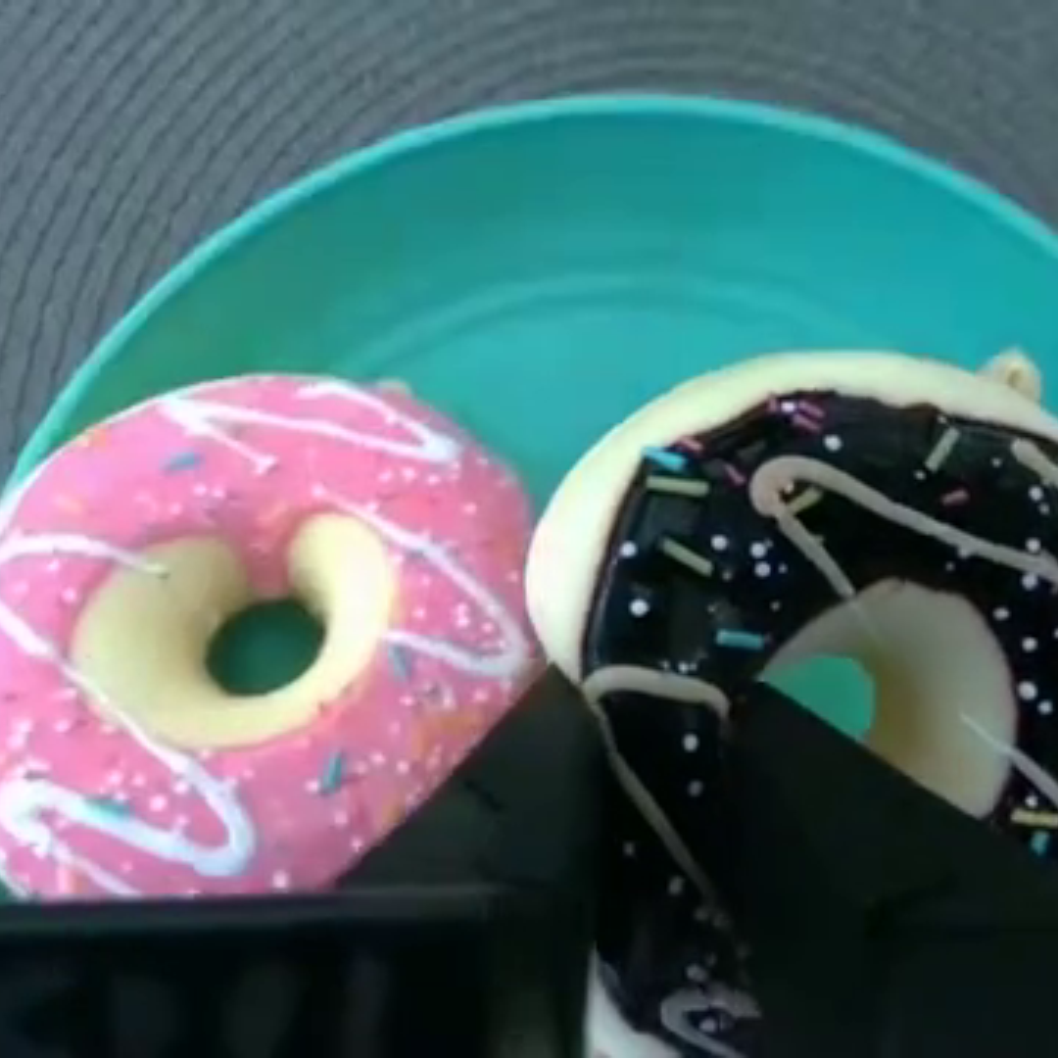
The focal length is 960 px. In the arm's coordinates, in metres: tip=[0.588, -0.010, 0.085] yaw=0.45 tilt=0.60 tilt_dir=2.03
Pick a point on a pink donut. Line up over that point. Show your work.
Pink donut: at (271, 486)
Going straight down, the gripper lands at: (666, 704)
Offset right in the picture ≈ -0.052 m
Offset up in the picture ≈ 0.031 m
Picture right, in the arm's axes = (cos(yaw), sin(yaw)) = (cos(0.45), sin(0.45)) = (0.900, 0.435)
Picture up, in the arm's axes = (-sin(yaw), cos(yaw)) = (-0.435, 0.900)
Move = offset right × picture right + offset up × picture up = -0.052 × (0.900, 0.435) + 0.031 × (-0.435, 0.900) = (-0.060, 0.005) m
New position = tip + move = (0.588, -0.010) + (-0.060, 0.005) = (0.528, -0.005) m
Length of the move = √((-0.060)² + 0.005²) = 0.060 m
Already lined up (within 0.02 m)? 0.060 ≥ 0.02, so no
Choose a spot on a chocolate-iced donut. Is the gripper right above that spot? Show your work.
Chocolate-iced donut: at (847, 504)
Going straight down, the gripper lands at: (666, 704)
Offset right in the picture ≈ 0.017 m
Offset up in the picture ≈ 0.019 m
Picture right, in the arm's axes = (cos(yaw), sin(yaw)) = (cos(0.45), sin(0.45)) = (0.900, 0.435)
Picture up, in the arm's axes = (-sin(yaw), cos(yaw)) = (-0.435, 0.900)
Move = offset right × picture right + offset up × picture up = 0.017 × (0.900, 0.435) + 0.019 × (-0.435, 0.900) = (0.007, 0.024) m
New position = tip + move = (0.588, -0.010) + (0.007, 0.024) = (0.595, 0.014) m
Length of the move = √(0.007² + 0.024²) = 0.025 m
Lined up (within 0.02 m)? 0.025 ≥ 0.02, so no
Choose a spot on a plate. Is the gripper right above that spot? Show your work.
Plate: at (559, 251)
Going straight down, the gripper lands at: (666, 704)
Offset right in the picture ≈ -0.014 m
Offset up in the picture ≈ 0.079 m
Picture right, in the arm's axes = (cos(yaw), sin(yaw)) = (cos(0.45), sin(0.45)) = (0.900, 0.435)
Picture up, in the arm's axes = (-sin(yaw), cos(yaw)) = (-0.435, 0.900)
Move = offset right × picture right + offset up × picture up = -0.014 × (0.900, 0.435) + 0.079 × (-0.435, 0.900) = (-0.047, 0.065) m
New position = tip + move = (0.588, -0.010) + (-0.047, 0.065) = (0.541, 0.055) m
Length of the move = √((-0.047)² + 0.065²) = 0.080 m
Lined up (within 0.02 m)? 0.080 ≥ 0.02, so no
